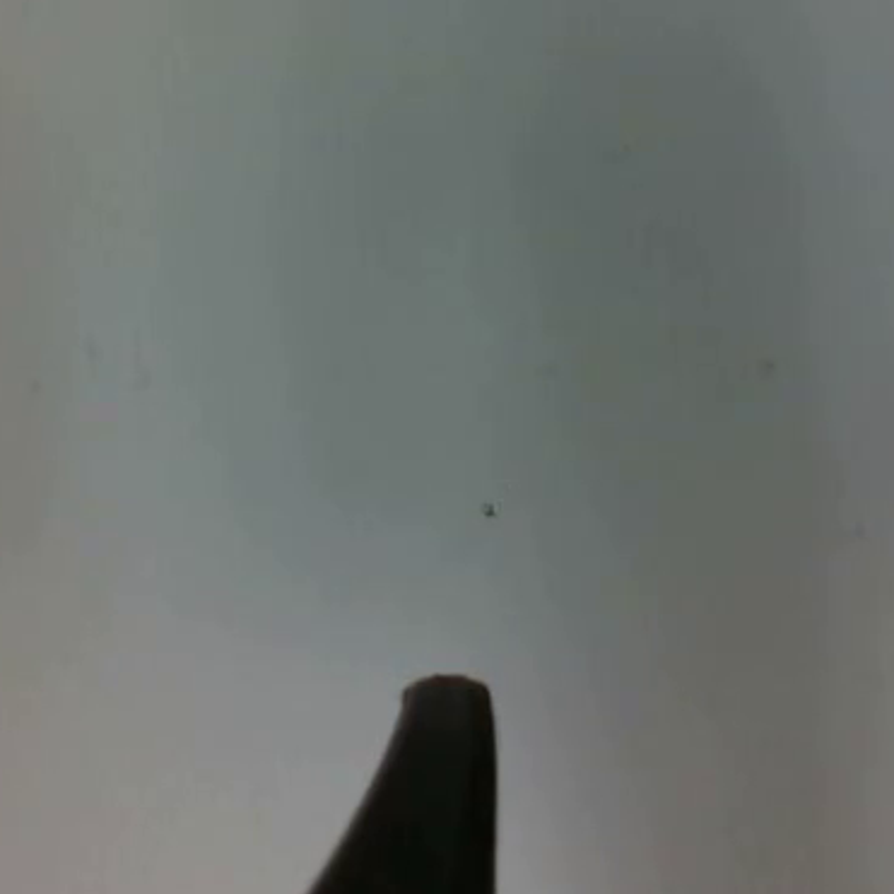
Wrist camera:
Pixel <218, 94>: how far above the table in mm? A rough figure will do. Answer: 0 mm
